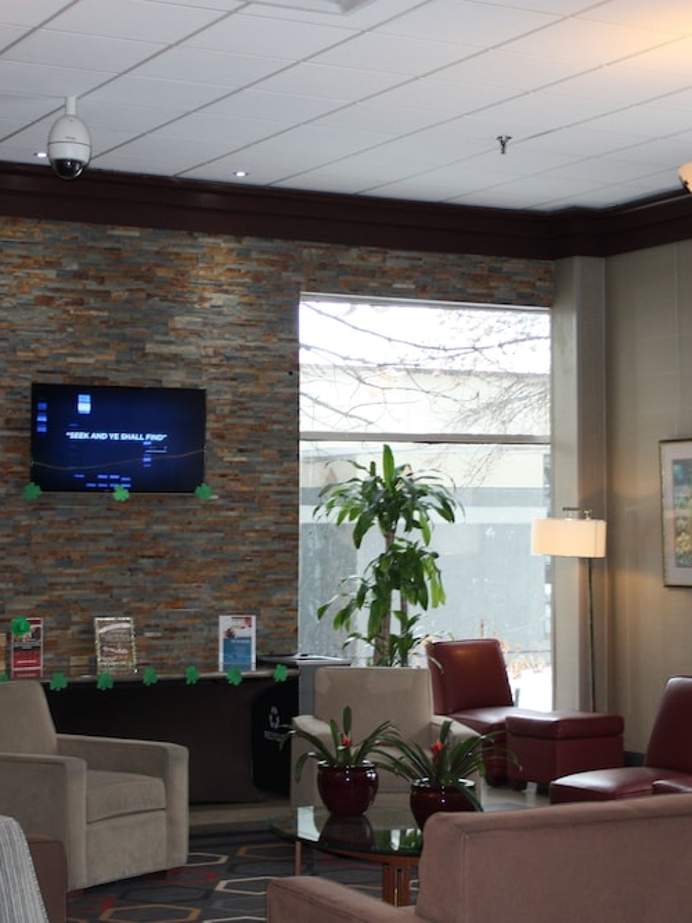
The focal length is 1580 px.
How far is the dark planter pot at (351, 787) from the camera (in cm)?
576.6
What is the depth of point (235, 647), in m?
8.969
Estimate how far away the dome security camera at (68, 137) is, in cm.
696.1
